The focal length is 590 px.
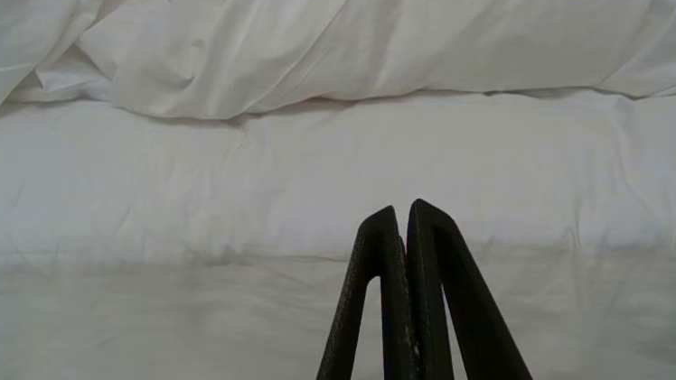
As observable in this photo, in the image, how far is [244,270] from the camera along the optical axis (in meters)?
0.412

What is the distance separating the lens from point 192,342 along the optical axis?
0.438 m

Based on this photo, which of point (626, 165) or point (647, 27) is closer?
point (626, 165)

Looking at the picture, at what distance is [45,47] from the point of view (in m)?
0.469

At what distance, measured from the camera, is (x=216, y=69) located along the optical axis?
0.436 metres

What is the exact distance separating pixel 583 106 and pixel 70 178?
40.2cm

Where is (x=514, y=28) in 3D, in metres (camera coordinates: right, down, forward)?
(0.133, -0.121, 0.454)

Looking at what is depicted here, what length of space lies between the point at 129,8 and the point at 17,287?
9.15 inches

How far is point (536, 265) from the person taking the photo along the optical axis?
402 millimetres

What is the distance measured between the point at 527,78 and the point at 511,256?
164 mm

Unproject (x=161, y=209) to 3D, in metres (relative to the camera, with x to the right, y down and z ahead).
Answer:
(-0.123, 0.014, 0.414)

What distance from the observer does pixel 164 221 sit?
0.411 m

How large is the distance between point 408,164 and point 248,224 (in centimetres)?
12.2

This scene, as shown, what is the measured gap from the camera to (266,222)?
0.407m

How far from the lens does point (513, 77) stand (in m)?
0.482

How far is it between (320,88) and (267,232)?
11.9 centimetres

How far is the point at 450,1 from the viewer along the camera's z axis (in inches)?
17.54

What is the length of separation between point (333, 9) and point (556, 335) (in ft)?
0.936

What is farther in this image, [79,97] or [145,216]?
[79,97]

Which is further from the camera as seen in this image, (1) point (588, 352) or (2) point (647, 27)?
(2) point (647, 27)

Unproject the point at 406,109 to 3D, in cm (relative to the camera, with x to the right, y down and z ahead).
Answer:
(5.4, -6.2, 47.0)
